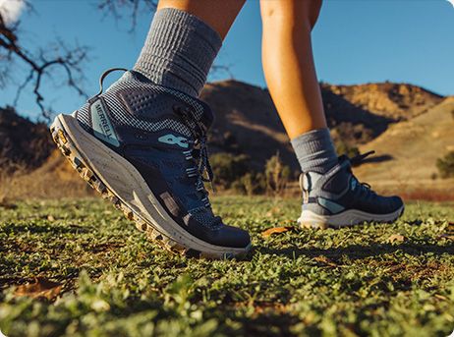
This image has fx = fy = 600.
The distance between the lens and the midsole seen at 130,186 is 0.70 m.
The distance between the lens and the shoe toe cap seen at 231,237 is 0.70 m.
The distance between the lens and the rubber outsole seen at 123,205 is 0.70 m.
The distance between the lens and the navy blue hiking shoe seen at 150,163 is 0.72 m.
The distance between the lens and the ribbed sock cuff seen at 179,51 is 0.75 m.
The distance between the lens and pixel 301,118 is 0.95 m.
